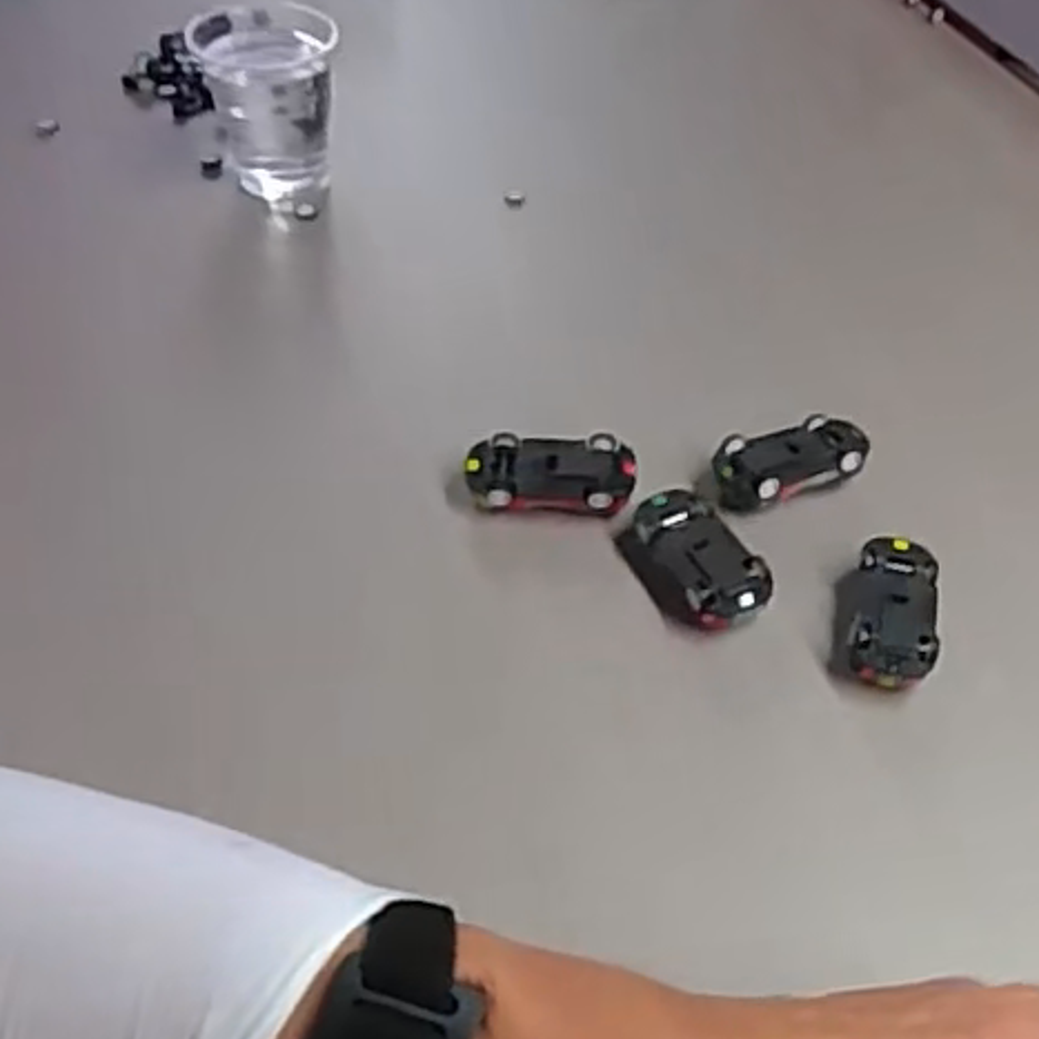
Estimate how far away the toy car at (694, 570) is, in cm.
47.9
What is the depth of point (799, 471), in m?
0.51
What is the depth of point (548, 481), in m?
0.49
